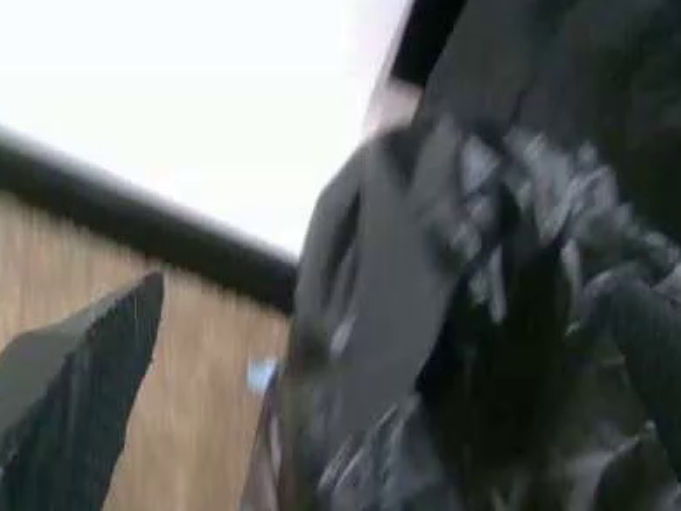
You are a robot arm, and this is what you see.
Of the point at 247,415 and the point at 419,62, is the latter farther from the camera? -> No
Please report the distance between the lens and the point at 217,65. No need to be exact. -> 40 cm or so.
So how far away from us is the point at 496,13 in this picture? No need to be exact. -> That's 34 cm.
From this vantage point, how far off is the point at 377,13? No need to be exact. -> 38 cm or so.
